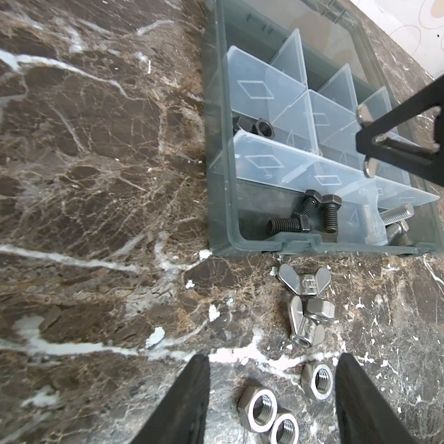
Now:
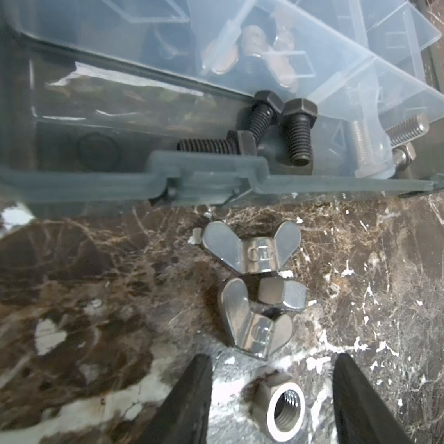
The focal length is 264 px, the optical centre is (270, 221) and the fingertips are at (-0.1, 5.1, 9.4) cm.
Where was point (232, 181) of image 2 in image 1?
[305, 244]
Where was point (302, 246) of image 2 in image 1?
[330, 284]
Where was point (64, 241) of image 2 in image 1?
[219, 267]
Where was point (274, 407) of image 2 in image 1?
[315, 376]
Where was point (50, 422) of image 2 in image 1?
[213, 355]
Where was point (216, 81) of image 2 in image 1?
[285, 186]
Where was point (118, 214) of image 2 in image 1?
[240, 256]
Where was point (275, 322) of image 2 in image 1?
[316, 326]
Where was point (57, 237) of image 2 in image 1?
[217, 265]
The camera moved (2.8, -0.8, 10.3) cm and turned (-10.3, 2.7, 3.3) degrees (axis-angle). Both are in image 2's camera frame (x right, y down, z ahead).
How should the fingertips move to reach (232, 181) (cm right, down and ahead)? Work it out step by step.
Match in image 1: (305, 244)
Lens distortion: small
Corrected for the turn = (305, 244) rotated by (10.3, -2.7, -3.3) degrees = (292, 195)
Parallax in x = 292 - 232 = 60 px
Pixels from centre = 292 - 270 = 22 px
Depth = (focal length * move right - pixels from centre * move ahead) / parallax = (264 * 2.8 - 22 * 10.3) / 60 = (739.2 - 226.6) / 60 = 512.6 / 60 = 8.5 cm
Right of the camera = (x - centre x) * depth / focal length = (232 - 270) * 8.5 / 264 = -1.2 cm
Down from the camera = (y - centre y) * depth / focal length = (181 - 221) * 8.5 / 264 = -1.3 cm
Offset = (right, down, depth) - fingertips = (-1.2, -1.3, 8.5) - (-0.1, 5.1, 9.4) = (-1.1, -6.4, -0.9) cm
Would the fingertips close on that exact spot? no
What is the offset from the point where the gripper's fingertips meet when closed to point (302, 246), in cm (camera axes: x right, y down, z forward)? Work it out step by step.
Match in image 1: (330, 284)
Lens distortion: small, but non-square pixels can throw off triangulation
Depth by eye ≈ 16.7 cm
Right of the camera = (x - centre x) * depth / focal length = (302 - 270) * 16.7 / 264 = 2.0 cm
Down from the camera = (y - centre y) * depth / focal length = (246 - 221) * 16.7 / 264 = 1.6 cm
Offset = (right, down, depth) - fingertips = (2.0, 1.6, 16.7) - (-0.1, 5.1, 9.4) = (2.1, -3.5, 7.3) cm
Would the fingertips close on that exact spot? no
